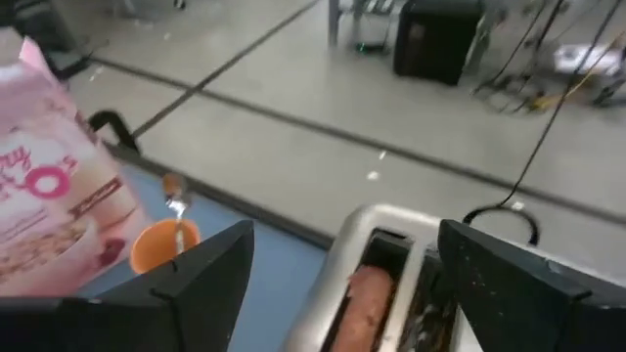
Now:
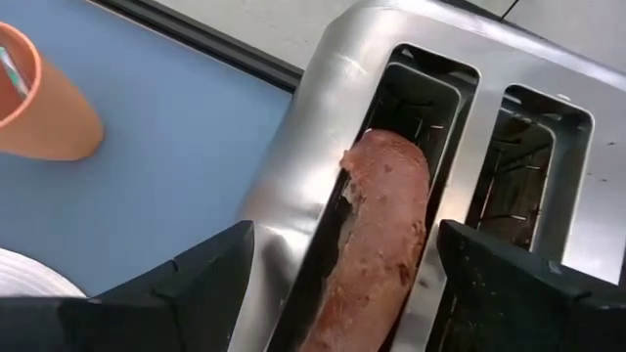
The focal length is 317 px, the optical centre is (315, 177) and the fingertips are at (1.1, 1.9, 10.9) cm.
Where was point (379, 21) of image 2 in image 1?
[366, 216]
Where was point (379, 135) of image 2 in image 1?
[367, 266]
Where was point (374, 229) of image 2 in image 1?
[358, 303]
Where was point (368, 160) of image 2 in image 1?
[361, 276]
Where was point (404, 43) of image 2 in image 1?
[378, 226]
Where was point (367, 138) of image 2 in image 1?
[361, 268]
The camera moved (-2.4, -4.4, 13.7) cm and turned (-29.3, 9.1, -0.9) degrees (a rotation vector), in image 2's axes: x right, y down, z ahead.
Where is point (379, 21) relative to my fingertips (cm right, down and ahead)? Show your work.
Same point in image 1: (366, 216)
Lens distortion: small
Without the rotation = (366, 216) rotated by (29.3, -9.1, 0.9) degrees = (317, 48)
Disparity in x = 317 - 379 = -62 px
Pixels from centre = 317 - 315 = 2 px
Depth = (focal length × move right - pixels from centre × move ahead) / disparity = (317 × (-2.4) - 2 × 13.7) / (-62) = (-760.8 - 27.4) / (-62) = -788.2 / (-62) = 12.7 cm
Right of the camera = (x - centre x) × depth / focal length = (379 - 315) × 12.7 / 317 = 2.6 cm
Down from the camera = (y - centre y) × depth / focal length = (21 - 177) × 12.7 / 317 = -6.2 cm
Offset = (right, down, depth) - fingertips = (2.6, -6.2, 12.7) - (1.1, 1.9, 10.9) = (1.5, -8.1, 1.8) cm
Between the fingers? no
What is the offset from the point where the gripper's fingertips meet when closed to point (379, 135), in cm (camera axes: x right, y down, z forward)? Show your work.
Same point in image 1: (367, 266)
Lens distortion: small
Without the rotation = (367, 266) rotated by (29.3, -9.1, 0.9) degrees = (315, 100)
Disparity in x = 315 - 379 = -64 px
Pixels from centre = 315 - 315 = 0 px
Depth = (focal length × move right - pixels from centre × move ahead) / disparity = (317 × (-2.4) - 0 × 13.7) / (-64) = (-760.8 - 0) / (-64) = -760.8 / (-64) = 11.9 cm
Right of the camera = (x - centre x) × depth / focal length = (379 - 315) × 11.9 / 317 = 2.4 cm
Down from the camera = (y - centre y) × depth / focal length = (135 - 177) × 11.9 / 317 = -1.6 cm
Offset = (right, down, depth) - fingertips = (2.4, -1.6, 11.9) - (1.1, 1.9, 10.9) = (1.3, -3.5, 1.0) cm
Between the fingers? no
